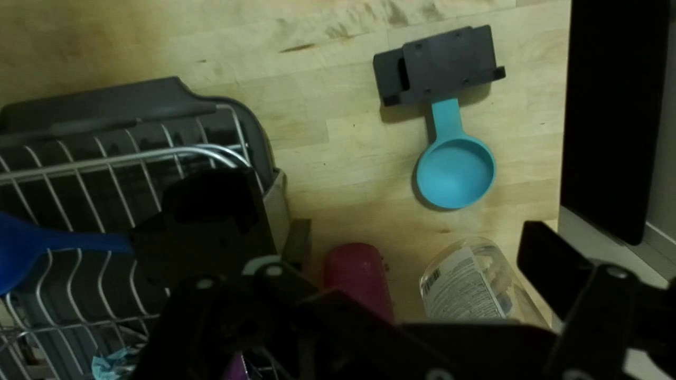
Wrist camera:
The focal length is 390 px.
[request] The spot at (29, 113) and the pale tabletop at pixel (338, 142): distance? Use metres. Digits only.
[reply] 0.293
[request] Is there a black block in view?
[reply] yes
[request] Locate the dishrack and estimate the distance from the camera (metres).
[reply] (106, 109), 0.365 m
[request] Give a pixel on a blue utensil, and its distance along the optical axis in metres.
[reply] (15, 247), 0.352 m
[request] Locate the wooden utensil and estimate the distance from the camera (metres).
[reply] not found
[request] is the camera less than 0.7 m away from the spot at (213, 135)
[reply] yes
